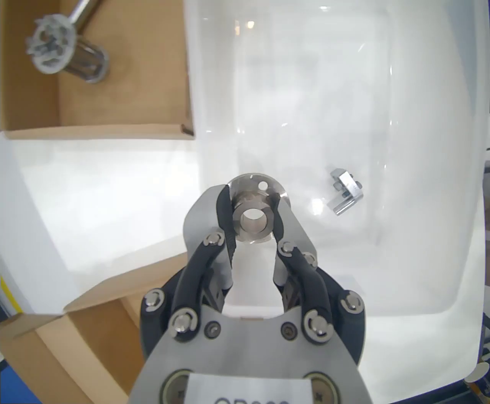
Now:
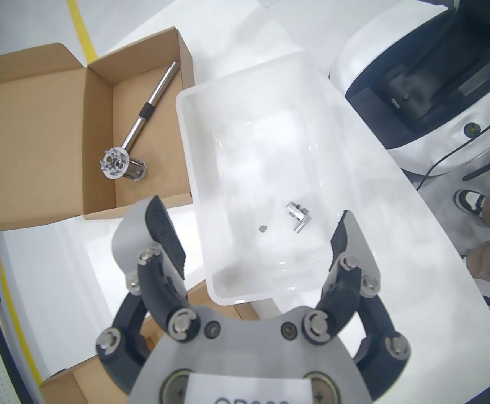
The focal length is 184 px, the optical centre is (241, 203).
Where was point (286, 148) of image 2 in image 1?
[350, 81]
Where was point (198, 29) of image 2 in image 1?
out of view
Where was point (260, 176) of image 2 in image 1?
[298, 118]
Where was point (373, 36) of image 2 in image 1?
out of view
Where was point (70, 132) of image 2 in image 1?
out of view
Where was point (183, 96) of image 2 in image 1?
out of view
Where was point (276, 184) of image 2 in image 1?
[318, 137]
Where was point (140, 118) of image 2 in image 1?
out of view
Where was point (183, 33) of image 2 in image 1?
out of view
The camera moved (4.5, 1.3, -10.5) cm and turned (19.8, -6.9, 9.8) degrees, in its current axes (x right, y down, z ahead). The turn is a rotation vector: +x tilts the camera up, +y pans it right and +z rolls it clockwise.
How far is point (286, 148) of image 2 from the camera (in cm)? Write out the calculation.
In image 1: (350, 81)
Lens distortion: too large to triangulate
Depth by eye ≈ 31.6 cm
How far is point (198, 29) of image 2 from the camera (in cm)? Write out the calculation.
In image 1: out of view, so can't triangulate
Depth by eye ≈ 37.0 cm
